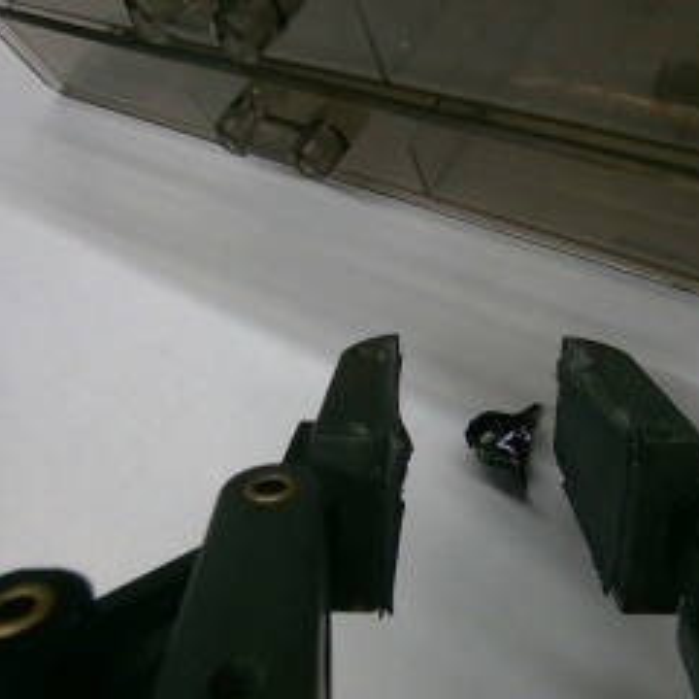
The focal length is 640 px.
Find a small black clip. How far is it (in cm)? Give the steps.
Pixel: (499, 429)
Endpoints: (467, 430), (529, 445)
Size in the image = sqrt((529 - 467)^2 + (445 - 430)^2) = 64 px
Physical size: about 1.2 cm
Distance = focal length * physical size / size in the image = 640 * 1.2 / 64 = 12.0 cm
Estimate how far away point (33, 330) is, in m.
0.172
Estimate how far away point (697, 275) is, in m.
0.121
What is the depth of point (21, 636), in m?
0.055
